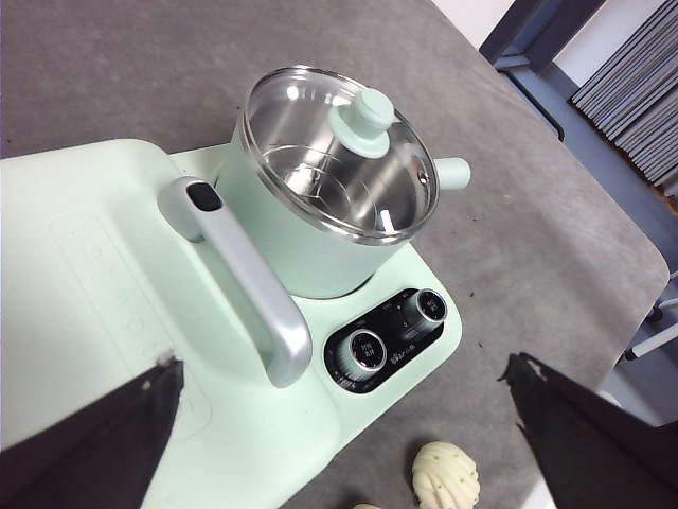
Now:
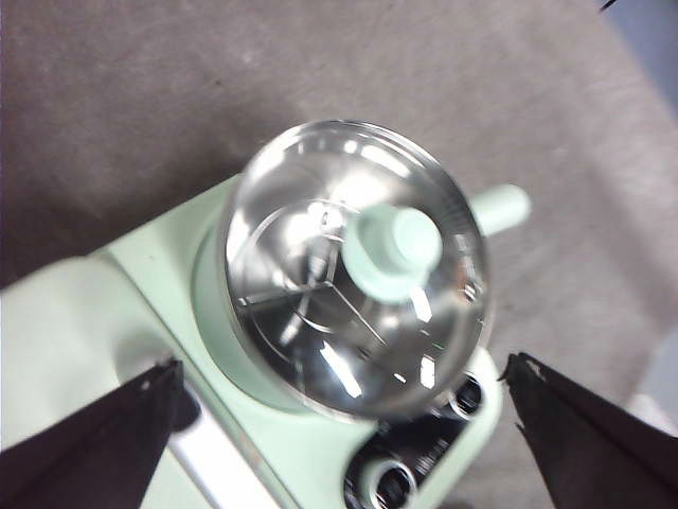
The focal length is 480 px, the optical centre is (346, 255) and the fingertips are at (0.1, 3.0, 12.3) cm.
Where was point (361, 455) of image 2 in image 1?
[339, 334]
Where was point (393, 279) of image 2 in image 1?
[366, 140]
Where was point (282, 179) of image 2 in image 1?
[287, 112]
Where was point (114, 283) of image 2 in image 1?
[162, 156]
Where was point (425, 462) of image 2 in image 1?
[397, 357]
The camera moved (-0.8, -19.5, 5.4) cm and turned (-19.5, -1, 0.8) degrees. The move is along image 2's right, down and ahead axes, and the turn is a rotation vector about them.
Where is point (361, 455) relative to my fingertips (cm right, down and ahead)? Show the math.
Same point in image 1: (339, 334)
Lens distortion: small
With the camera's turn undone = (339, 334) rotated by (19.5, 1, -0.8) degrees = (347, 169)
Disparity in y = 169 - 455 = -286 px
Pixels from centre = 169 - 255 = -86 px
Depth = (focal length × move down - pixels from centre × move ahead) / disparity = (480 × (-19.5) - (-86) × 5.4) / (-286) = (-9360 - (-464.4)) / (-286) = -8895.6 / (-286) = 31.1 cm
Right of the camera = (x - centre x) × depth / focal length = (361 - 346) × 31.1 / 480 = 1.0 cm
Down from the camera = (y - centre y) × depth / focal length = (455 - 255) × 31.1 / 480 = 13.0 cm
Offset = (right, down, depth) - fingertips = (1.0, 13.0, 31.1) - (0.1, 3.0, 12.3) = (0.9, 10.0, 18.8) cm
Is that point where the fingertips would close? no
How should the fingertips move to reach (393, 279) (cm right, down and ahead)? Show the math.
Same point in image 1: (366, 140)
Lens distortion: small
With the camera's turn undone = (366, 140) rotated by (19.5, 1, -0.8) degrees = (375, -57)
Disparity in y = -57 - 279 = -336 px
Pixels from centre = -57 - 255 = -312 px
Depth = (focal length × move down - pixels from centre × move ahead) / disparity = (480 × (-19.5) - (-312) × 5.4) / (-336) = (-9360 - (-1684.8)) / (-336) = -7675.2 / (-336) = 22.8 cm
Right of the camera = (x - centre x) × depth / focal length = (393 - 346) × 22.8 / 480 = 2.2 cm
Down from the camera = (y - centre y) × depth / focal length = (279 - 255) × 22.8 / 480 = 1.1 cm
Offset = (right, down, depth) - fingertips = (2.2, 1.1, 22.8) - (0.1, 3.0, 12.3) = (2.1, -1.9, 10.5) cm
Is that point where the fingertips would close? no
